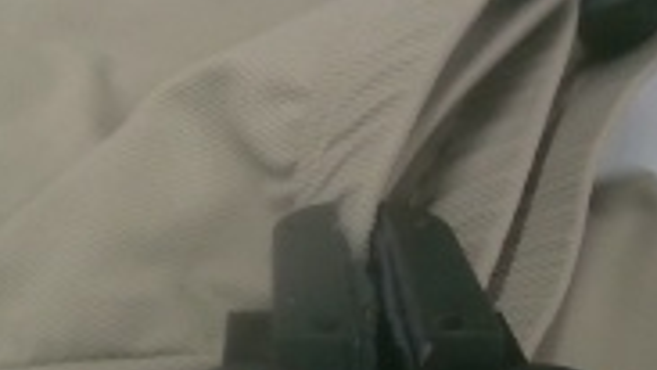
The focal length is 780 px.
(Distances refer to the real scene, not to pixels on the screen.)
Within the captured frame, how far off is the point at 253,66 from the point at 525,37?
0.177ft

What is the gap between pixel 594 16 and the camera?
0.156 m

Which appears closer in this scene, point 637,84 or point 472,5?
point 472,5

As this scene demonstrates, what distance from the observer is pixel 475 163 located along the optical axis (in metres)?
0.144

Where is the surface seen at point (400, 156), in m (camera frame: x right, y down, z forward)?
(0.011, -0.004, 0.124)

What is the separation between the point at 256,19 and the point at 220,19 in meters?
0.011

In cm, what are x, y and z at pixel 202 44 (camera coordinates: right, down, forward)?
(-3.9, -4.2, 23.7)

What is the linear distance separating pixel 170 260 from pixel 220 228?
13 millimetres

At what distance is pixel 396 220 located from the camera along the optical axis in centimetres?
10.6

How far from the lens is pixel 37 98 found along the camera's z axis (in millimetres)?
215

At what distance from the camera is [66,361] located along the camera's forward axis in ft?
0.520

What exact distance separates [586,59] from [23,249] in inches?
5.08

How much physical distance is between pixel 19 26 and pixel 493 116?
0.152 m

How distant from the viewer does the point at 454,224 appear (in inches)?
5.34

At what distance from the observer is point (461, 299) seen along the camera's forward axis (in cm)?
8.3

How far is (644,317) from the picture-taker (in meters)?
0.192

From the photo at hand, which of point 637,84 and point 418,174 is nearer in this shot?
point 418,174

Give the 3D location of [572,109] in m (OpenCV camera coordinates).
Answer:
(0.051, -0.016, 0.167)

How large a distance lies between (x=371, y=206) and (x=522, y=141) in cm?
4.0

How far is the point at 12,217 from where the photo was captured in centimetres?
19.1
